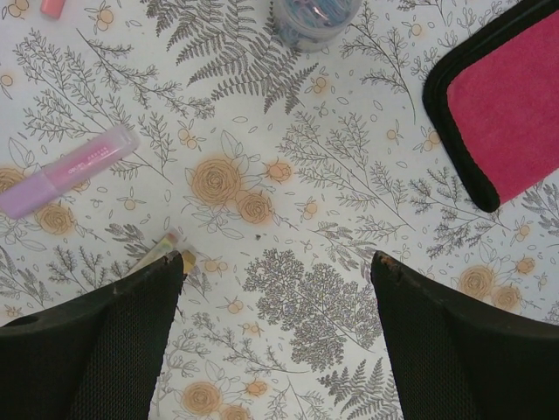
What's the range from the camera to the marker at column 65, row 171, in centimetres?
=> Approximately 27.1 centimetres.
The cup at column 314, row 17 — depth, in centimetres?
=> 23.9 centimetres.
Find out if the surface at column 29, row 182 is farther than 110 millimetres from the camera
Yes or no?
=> Yes
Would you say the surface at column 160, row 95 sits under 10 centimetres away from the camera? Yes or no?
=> No
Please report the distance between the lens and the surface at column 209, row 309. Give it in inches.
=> 12.8 inches from the camera.
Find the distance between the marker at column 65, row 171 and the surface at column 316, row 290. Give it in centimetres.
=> About 24.1 centimetres, straight-line.
